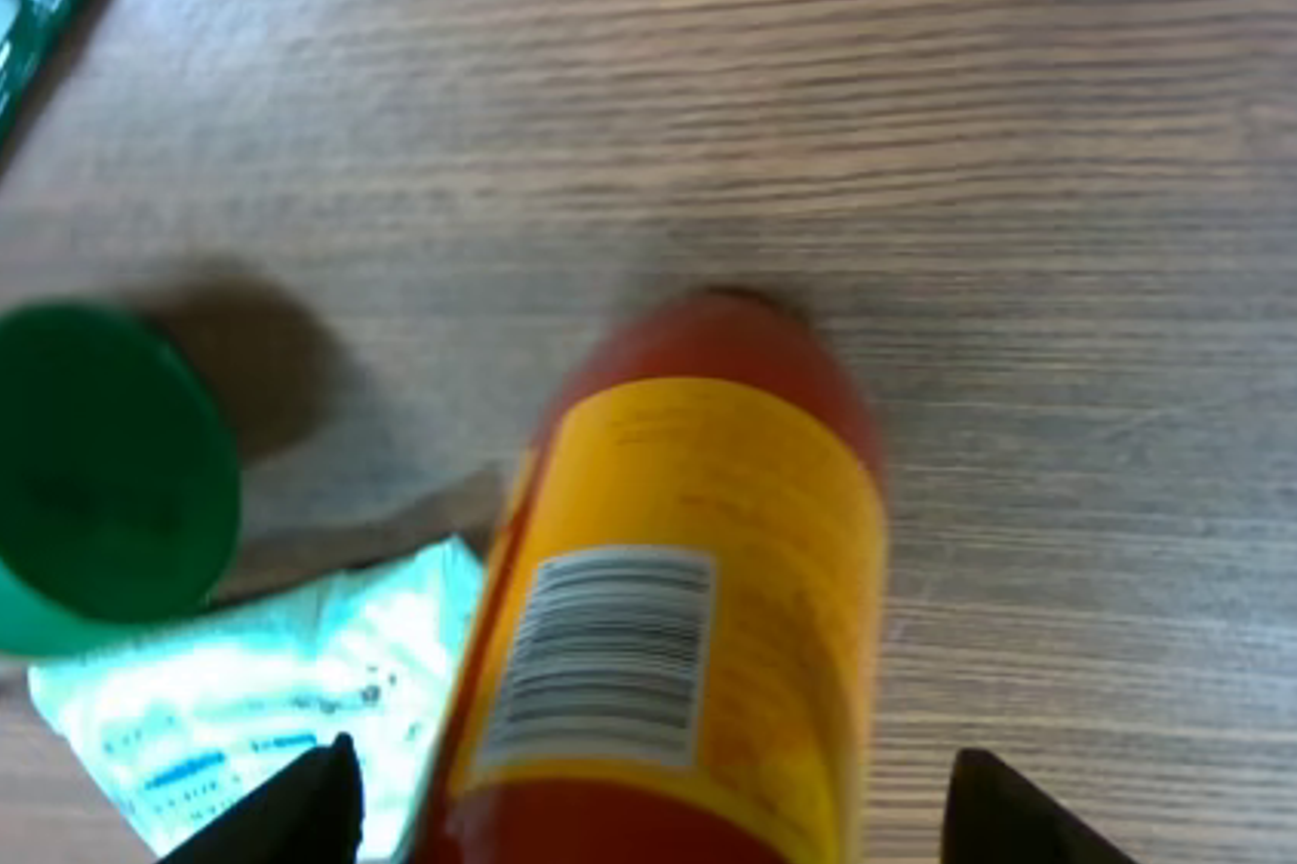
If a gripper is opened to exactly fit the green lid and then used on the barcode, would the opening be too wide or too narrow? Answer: Too wide
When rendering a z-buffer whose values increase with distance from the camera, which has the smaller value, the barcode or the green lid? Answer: The barcode
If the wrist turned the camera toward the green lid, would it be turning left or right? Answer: Left
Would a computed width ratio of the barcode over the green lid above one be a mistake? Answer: Yes
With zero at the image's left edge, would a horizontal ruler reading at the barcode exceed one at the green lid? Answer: Yes
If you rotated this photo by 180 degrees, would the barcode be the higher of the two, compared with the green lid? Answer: Yes
